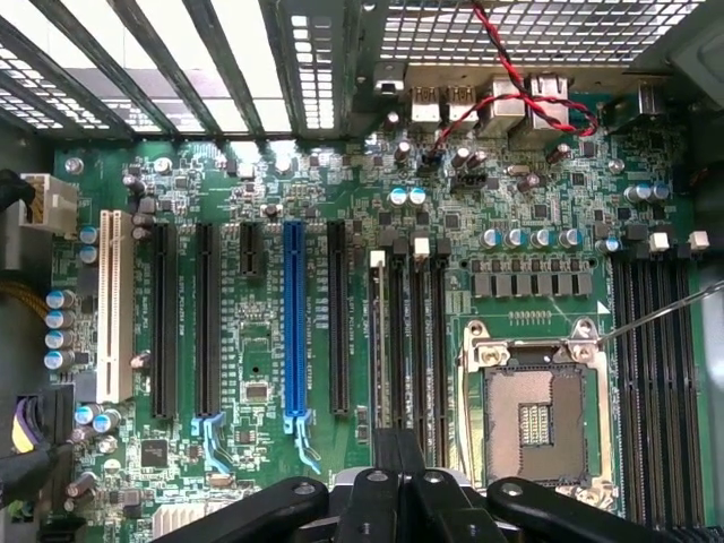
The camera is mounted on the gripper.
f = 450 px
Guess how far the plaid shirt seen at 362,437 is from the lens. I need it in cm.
not in the image
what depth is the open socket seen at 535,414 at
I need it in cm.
21.9 cm
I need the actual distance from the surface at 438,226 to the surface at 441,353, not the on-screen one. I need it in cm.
6.2 cm
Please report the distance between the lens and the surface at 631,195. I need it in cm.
22.6 cm
